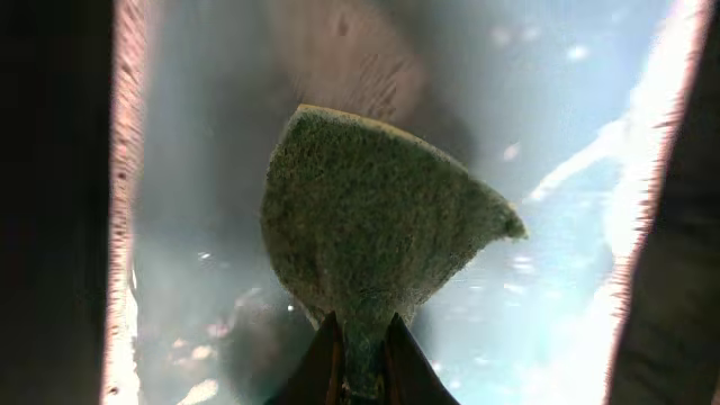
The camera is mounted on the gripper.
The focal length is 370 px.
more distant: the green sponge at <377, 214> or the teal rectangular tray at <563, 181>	teal rectangular tray
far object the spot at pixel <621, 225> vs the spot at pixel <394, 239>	spot at pixel <621, 225>
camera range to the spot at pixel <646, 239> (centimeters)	12.5
